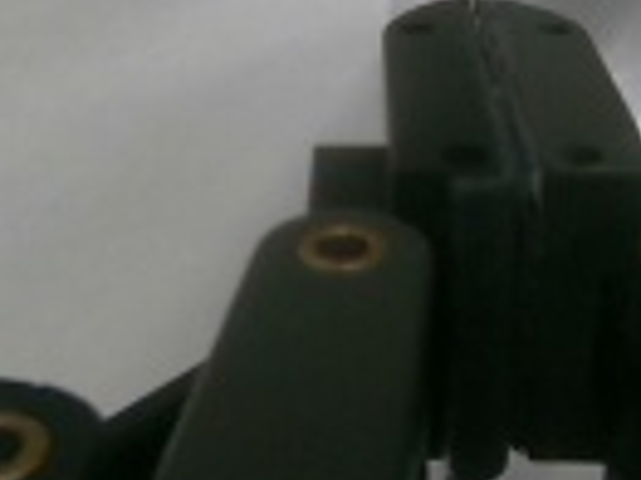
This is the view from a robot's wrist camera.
From where the picture was taken, the spot at (359, 217) is about 86 mm away.
From where the picture was taken, the spot at (349, 80) is about 139 mm away.
From where the picture was taken, the spot at (51, 51) is about 143 mm away.
